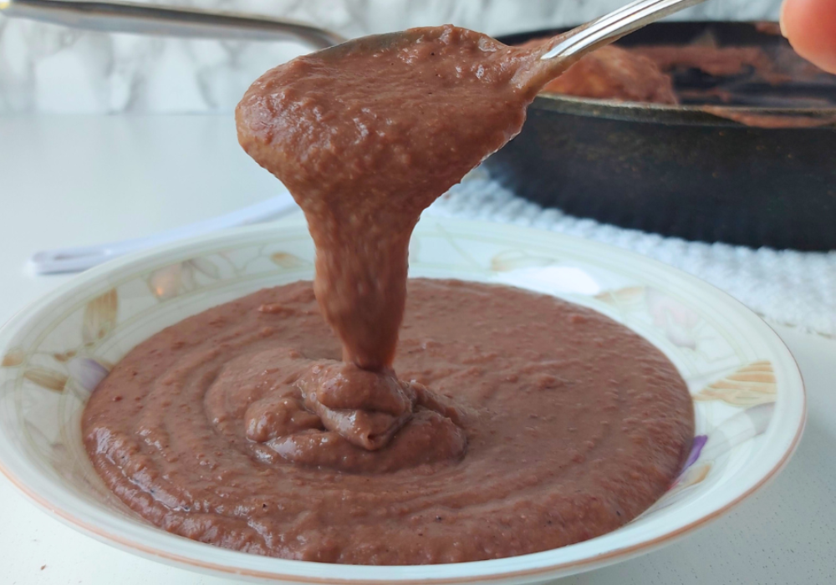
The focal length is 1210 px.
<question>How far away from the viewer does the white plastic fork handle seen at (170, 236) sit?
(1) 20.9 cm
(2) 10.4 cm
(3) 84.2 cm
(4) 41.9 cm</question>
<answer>(4)</answer>
